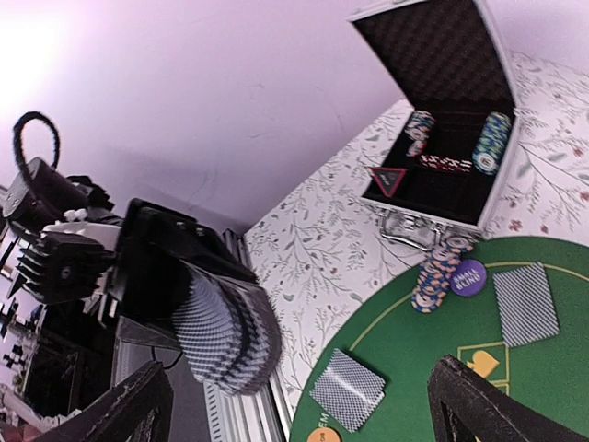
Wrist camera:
Which way must the camera pan, left or right, for the purple disc to arrive at the middle of the frame?
(A) right
(B) left
A
From the wrist camera's view, on which side of the gripper, left or right, could another object sit while sharing the purple disc's side?
(A) right
(B) left
A
